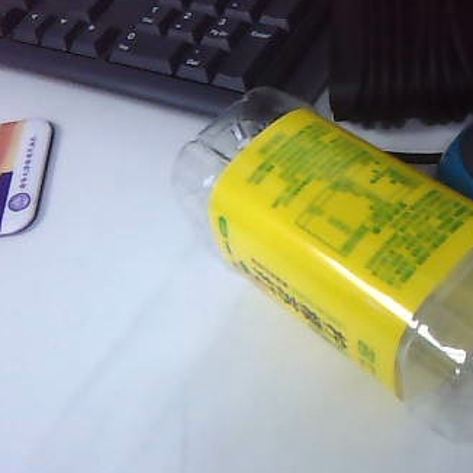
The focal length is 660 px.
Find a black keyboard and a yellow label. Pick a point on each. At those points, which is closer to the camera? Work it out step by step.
Black keyboard: pixel (189, 48), depth ≈ 29.4 cm
Yellow label: pixel (344, 232), depth ≈ 19.3 cm
Depths: 19.3 < 29.4
Closer to the camera: yellow label
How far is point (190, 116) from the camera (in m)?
0.312
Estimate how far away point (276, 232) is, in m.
0.204
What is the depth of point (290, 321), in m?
0.249
